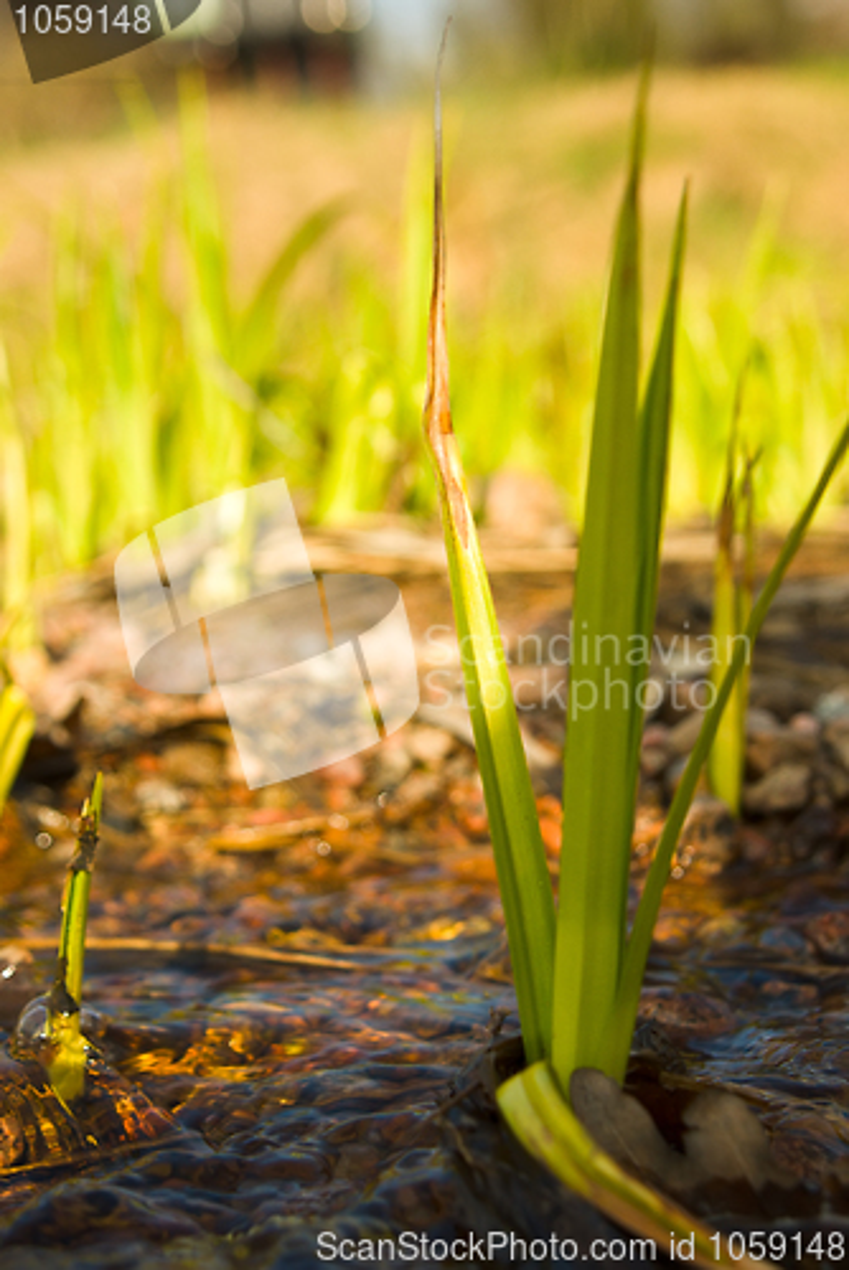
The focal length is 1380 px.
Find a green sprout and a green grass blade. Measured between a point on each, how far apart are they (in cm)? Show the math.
Green sprout: at (733, 615), depth: about 48.1 cm
Green grass blade: at (494, 692), depth: about 29.9 cm
Offset in the image plane: about 9.5 cm
Depth offset = 48.1 - 29.9 = 18.2 cm
Straight-line distance = sqrt(offset in the image plane^2 + depth offset^2) = sqrt(9.5^2 + 18.2^2) = 20.5 cm
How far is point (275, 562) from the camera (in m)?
0.666
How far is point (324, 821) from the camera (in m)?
0.548
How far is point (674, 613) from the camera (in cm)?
65.6
